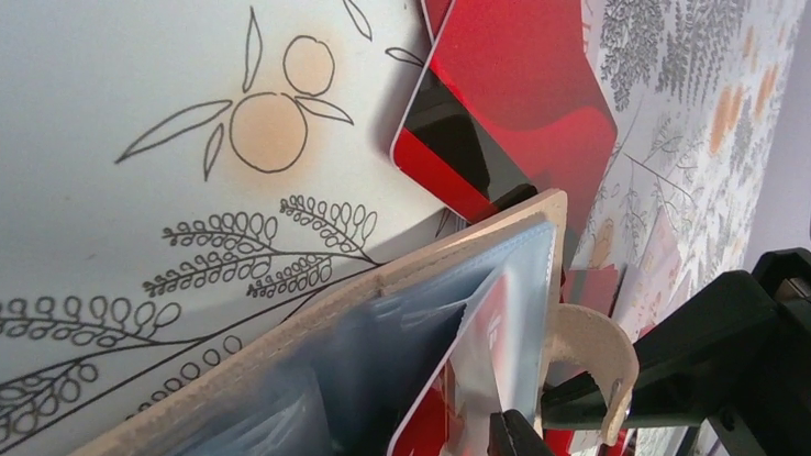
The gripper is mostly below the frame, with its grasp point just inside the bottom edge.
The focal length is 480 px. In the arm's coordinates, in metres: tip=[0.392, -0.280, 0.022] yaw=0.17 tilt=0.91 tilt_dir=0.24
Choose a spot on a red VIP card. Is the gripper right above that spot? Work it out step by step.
Red VIP card: at (507, 134)
Going straight down, the gripper lands at: (442, 429)
Offset right in the picture ≈ 0.032 m
Offset up in the picture ≈ 0.054 m
Picture right, in the arm's axes = (cos(yaw), sin(yaw)) = (cos(0.17), sin(0.17)) = (0.986, 0.169)
Picture up, in the arm's axes = (-sin(yaw), cos(yaw)) = (-0.169, 0.986)
Move = offset right × picture right + offset up × picture up = 0.032 × (0.986, 0.169) + 0.054 × (-0.169, 0.986) = (0.022, 0.059) m
New position = tip + move = (0.392, -0.280) + (0.022, 0.059) = (0.414, -0.221) m
Distance to move = √(0.022² + 0.059²) = 0.063 m
Lined up (within 0.02 m)? 0.063 ≥ 0.02, so no
